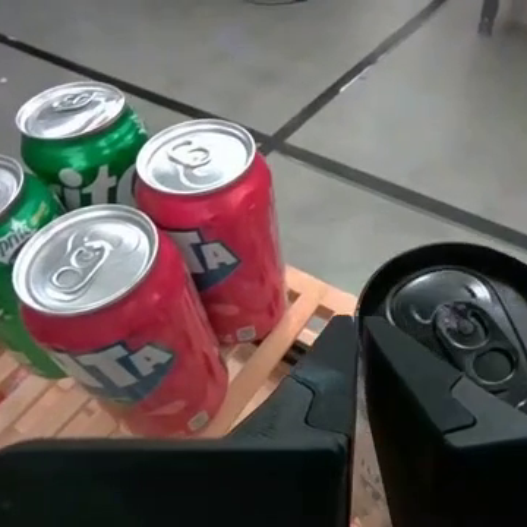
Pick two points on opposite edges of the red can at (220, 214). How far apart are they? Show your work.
True span ≈ 12.2 cm
Edge pixels: (169, 129), (282, 315)
Span in the image = sqrt((282 - 169)^2 + (315 - 129)^2) = 218 px
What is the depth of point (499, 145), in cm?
199.8
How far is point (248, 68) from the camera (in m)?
2.52
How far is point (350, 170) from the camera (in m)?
1.95
